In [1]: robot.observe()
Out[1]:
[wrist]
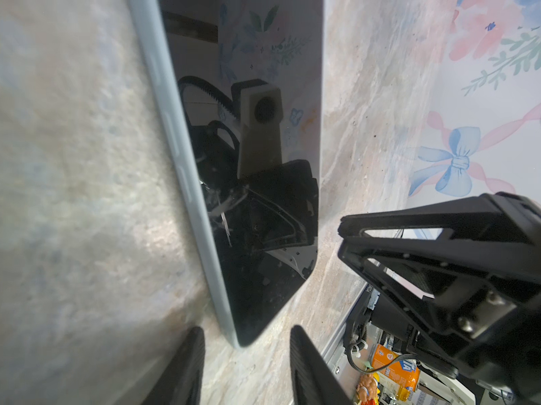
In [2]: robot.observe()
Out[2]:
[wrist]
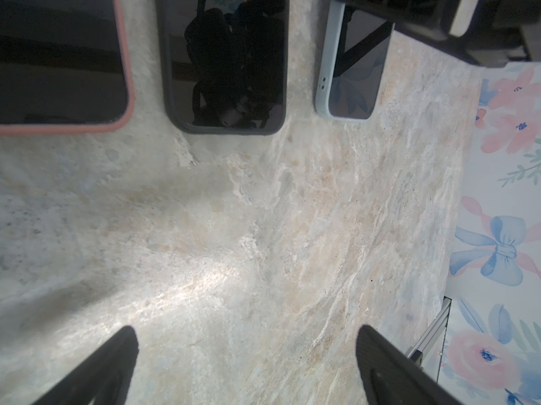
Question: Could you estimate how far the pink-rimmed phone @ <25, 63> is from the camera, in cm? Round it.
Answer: 7

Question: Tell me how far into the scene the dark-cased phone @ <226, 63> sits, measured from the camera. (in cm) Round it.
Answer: 12

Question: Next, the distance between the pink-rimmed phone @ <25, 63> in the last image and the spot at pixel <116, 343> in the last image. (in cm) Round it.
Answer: 9

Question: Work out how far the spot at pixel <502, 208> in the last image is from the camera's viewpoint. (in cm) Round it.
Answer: 54

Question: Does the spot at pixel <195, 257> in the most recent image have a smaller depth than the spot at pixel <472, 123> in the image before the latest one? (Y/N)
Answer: Y.

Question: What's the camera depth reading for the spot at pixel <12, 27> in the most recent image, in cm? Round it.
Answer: 6

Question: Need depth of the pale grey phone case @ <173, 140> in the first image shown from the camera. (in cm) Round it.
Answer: 6

